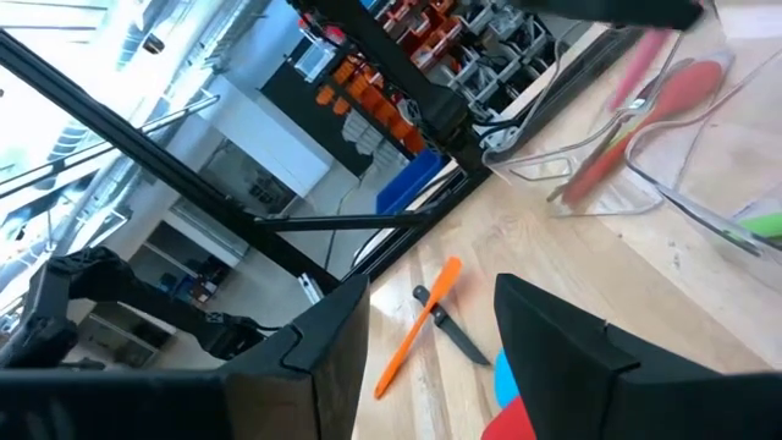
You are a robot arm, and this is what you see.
* **TCP correction for the black-handled knife (cm; use signs: + is right and down):** [5.2, 23.2]
* **axial distance tip to the orange spatula at column 449, row 274 (cm):** 37.2
* **the black-handled knife observed depth (cm):** 48.6
